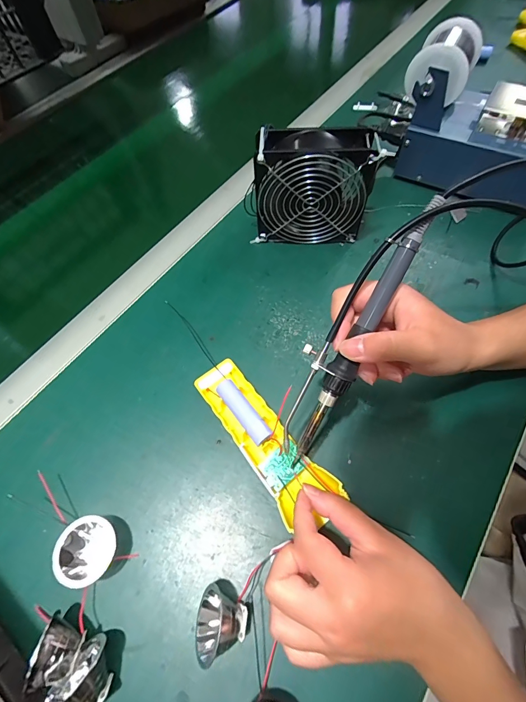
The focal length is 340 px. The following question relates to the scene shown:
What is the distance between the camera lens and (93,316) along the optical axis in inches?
15.22

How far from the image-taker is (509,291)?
1.238 feet

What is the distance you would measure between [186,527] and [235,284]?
253 mm

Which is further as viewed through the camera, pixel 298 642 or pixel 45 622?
pixel 45 622

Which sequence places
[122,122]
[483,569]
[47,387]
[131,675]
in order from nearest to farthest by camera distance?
[131,675] → [483,569] → [47,387] → [122,122]

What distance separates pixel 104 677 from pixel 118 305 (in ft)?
1.038

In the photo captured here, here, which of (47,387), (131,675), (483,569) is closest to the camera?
(131,675)

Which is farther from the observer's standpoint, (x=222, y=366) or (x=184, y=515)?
(x=222, y=366)

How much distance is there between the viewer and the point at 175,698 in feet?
0.826

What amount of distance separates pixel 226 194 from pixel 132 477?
0.368 metres

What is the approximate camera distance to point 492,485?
11.56 inches

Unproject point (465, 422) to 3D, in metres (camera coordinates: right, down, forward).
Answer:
(0.182, 0.064, 0.314)

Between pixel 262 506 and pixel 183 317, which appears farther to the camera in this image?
pixel 183 317

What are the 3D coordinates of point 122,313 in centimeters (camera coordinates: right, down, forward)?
(-16.0, -4.4, 38.8)

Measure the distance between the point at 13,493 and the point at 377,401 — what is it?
0.341 meters

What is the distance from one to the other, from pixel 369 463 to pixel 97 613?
244 millimetres

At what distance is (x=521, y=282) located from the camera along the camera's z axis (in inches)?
14.87

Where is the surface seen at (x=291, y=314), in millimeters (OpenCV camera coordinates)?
(32, -41, 380)

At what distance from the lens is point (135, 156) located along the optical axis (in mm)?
799

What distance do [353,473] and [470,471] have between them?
0.320ft

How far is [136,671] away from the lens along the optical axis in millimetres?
257

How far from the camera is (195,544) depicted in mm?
289

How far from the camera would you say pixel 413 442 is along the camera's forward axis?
313 mm
